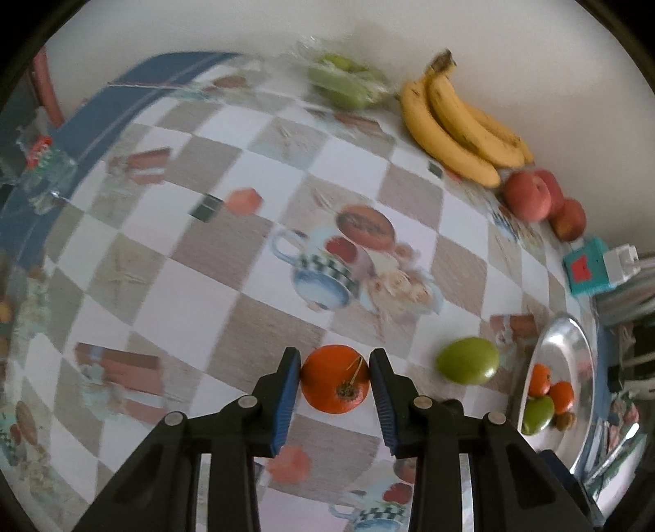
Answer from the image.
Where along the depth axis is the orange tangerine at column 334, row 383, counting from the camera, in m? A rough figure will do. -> 0.11
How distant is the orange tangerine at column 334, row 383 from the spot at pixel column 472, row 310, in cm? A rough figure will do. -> 16
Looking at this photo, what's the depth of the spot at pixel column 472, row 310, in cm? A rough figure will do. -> 20
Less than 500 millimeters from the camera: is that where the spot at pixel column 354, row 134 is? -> Yes.
